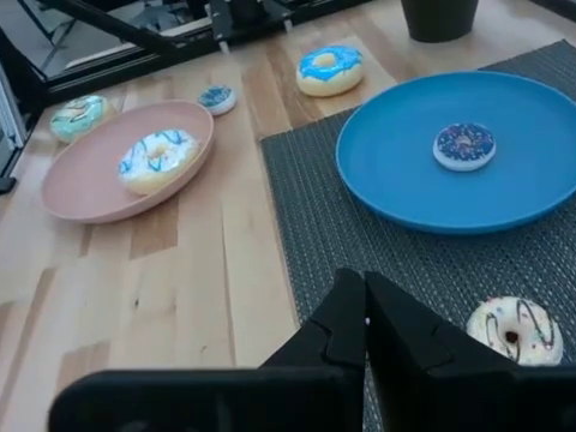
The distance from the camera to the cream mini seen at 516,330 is 20.6 centimeters.
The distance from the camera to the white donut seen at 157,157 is 38.9 centimeters.
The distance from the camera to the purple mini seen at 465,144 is 31.0 centimeters.
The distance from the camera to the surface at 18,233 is 43.0 centimeters.
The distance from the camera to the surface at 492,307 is 21.7 centimeters.
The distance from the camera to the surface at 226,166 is 41.2 centimeters.
